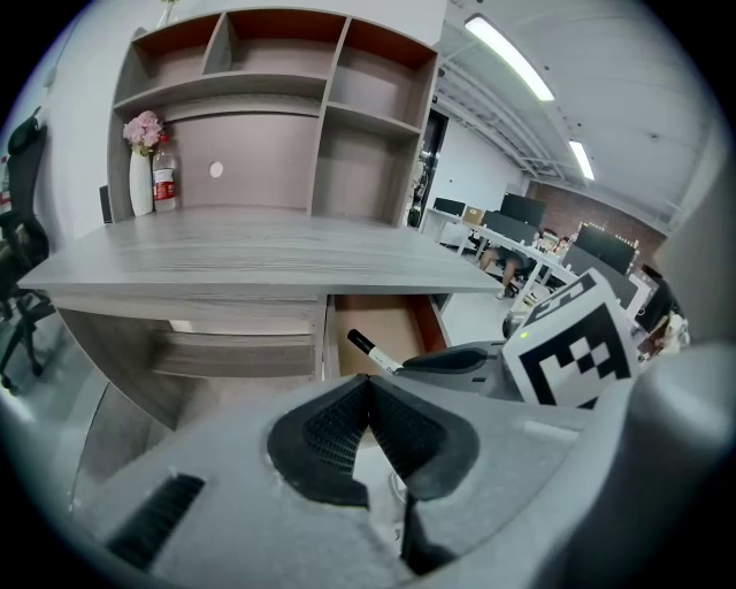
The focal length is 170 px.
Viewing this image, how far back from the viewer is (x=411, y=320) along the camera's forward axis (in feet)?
1.08

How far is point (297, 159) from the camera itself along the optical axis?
1.342 feet

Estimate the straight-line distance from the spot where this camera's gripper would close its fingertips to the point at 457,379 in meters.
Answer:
0.07

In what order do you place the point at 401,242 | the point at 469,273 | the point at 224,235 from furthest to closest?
1. the point at 401,242
2. the point at 469,273
3. the point at 224,235

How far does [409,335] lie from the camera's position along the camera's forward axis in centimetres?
30.9

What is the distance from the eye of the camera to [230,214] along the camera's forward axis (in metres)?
0.32

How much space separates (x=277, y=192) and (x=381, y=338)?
0.50m

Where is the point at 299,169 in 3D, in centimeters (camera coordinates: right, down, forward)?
(-20.0, -35.5, 42.7)

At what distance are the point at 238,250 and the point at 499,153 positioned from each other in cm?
527.9

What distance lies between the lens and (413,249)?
32.2 centimetres

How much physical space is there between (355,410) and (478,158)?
187.08 inches

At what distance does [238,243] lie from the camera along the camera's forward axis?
0.634 ft

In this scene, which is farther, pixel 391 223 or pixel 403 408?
pixel 391 223

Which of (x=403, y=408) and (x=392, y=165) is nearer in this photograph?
(x=403, y=408)

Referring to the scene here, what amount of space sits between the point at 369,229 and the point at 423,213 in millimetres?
3468

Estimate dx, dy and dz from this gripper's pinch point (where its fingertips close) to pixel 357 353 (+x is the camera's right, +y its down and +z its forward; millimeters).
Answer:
(-25, 45, 153)

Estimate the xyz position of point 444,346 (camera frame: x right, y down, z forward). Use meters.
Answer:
(0.124, 0.091, 0.262)

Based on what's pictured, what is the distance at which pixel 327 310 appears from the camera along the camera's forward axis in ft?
0.75

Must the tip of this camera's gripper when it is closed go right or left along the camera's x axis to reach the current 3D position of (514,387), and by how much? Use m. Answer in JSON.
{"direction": "right", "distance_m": 0.074}

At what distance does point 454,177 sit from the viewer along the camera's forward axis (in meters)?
3.03

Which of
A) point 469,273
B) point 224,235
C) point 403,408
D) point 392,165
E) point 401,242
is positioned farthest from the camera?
point 392,165

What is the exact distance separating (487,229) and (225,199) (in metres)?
2.67

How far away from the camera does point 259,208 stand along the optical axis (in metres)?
0.40

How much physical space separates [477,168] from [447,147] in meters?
0.92

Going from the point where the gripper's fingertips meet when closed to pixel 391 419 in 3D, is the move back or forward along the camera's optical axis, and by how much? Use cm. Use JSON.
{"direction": "back", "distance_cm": 3.1}

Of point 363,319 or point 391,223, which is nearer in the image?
point 363,319

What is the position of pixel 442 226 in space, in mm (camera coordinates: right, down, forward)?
(1588, -1399, 3430)
